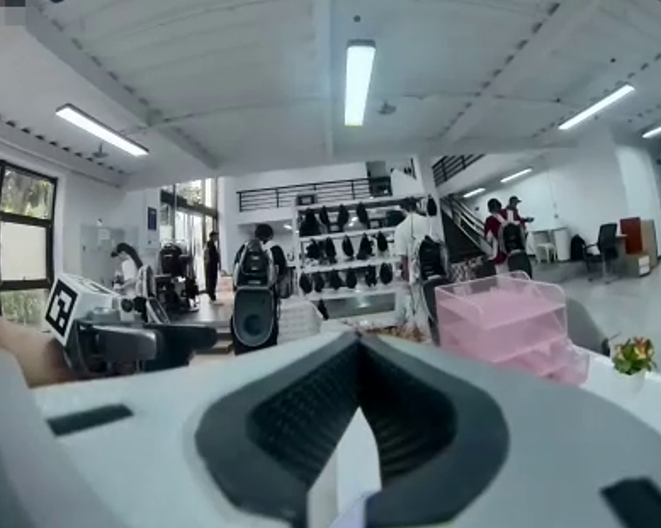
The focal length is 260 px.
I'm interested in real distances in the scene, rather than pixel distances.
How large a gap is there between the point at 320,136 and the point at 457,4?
2.496 metres

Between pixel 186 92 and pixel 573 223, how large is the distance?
662.5 cm

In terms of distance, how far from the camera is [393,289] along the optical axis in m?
3.249

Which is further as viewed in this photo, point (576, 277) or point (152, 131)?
point (576, 277)

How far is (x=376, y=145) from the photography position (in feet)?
12.092

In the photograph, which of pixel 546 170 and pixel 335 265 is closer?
pixel 335 265

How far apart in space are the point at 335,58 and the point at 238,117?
1437 millimetres

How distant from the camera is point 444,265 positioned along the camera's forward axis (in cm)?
226.5

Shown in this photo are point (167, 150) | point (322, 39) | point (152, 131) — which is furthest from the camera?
point (167, 150)

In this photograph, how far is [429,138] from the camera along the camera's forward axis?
11.850 feet

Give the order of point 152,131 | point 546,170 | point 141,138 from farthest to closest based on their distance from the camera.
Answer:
point 546,170 > point 141,138 > point 152,131

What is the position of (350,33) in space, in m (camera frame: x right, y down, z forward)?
(0.104, -1.742, 1.468)

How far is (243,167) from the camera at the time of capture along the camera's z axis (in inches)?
151.26

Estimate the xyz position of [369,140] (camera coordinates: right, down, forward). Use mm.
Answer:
(573, -1894, 3595)

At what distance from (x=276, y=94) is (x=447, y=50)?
5.681 ft

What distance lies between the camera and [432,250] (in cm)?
224.5

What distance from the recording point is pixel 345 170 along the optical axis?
6008 millimetres

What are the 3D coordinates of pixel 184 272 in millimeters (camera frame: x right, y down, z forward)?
(-3266, 272, 5566)

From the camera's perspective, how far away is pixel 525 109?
8.368 ft

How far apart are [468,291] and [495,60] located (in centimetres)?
248.8

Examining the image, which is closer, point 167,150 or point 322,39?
point 322,39

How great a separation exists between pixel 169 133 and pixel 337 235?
7.989 ft

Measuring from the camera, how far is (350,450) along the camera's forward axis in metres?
0.559
